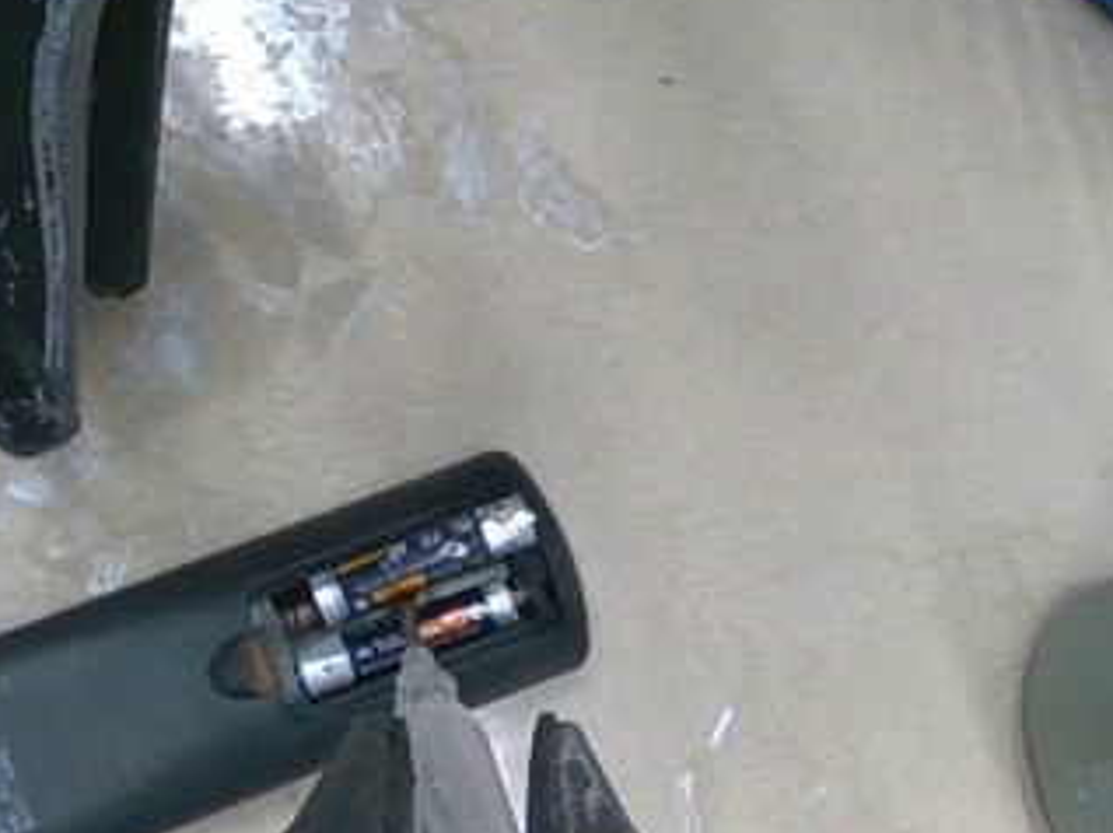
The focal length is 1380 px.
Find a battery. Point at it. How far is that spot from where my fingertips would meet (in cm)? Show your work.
Where the fingertips would meet: pixel (476, 750), depth ≈ 14.9 cm
Battery: pixel (481, 537), depth ≈ 26.3 cm
Forward = object depth − fingertip depth = 26.3 − 14.9 = 11.4 cm
Right of the fingertips ≈ 0.0 cm
Down from the fingertips ≈ -2.7 cm
Straight-line distance = √(forward² + right² + down²) = √(11.4² + 0.0² + (-2.7)²) = 11.7 cm
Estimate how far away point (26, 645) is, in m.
0.253
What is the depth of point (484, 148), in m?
0.290
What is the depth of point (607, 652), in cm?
28.4
